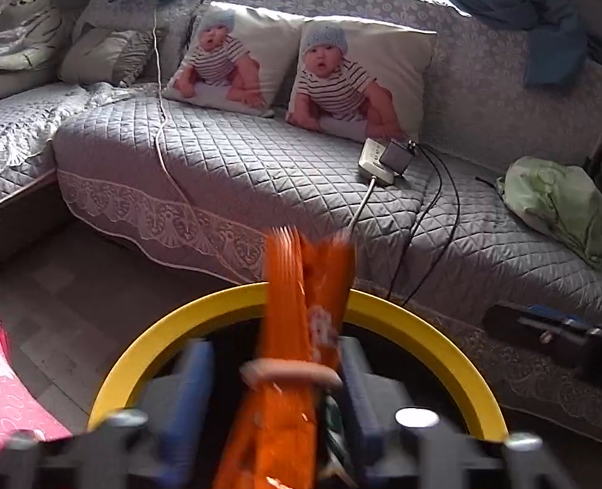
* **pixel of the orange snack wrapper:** (291, 404)
